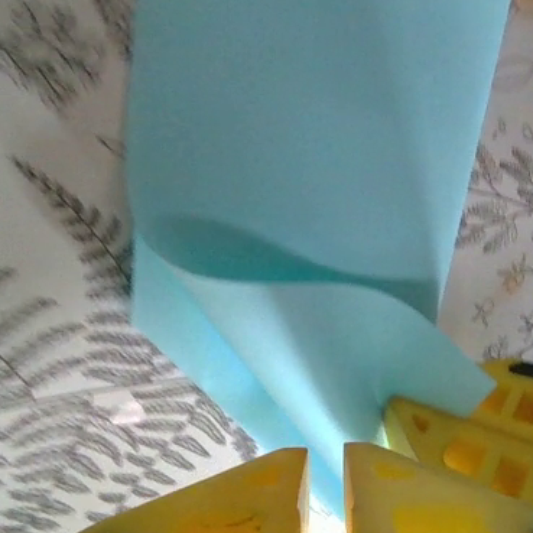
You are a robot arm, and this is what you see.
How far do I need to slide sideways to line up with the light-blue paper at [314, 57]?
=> 0.3 centimeters to the left
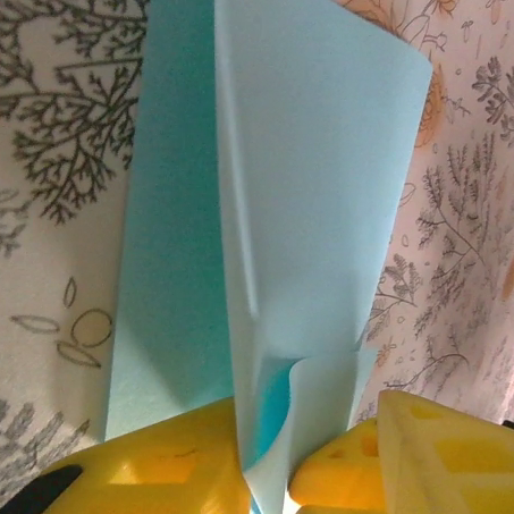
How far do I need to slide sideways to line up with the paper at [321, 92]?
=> 0.1 centimeters to the right
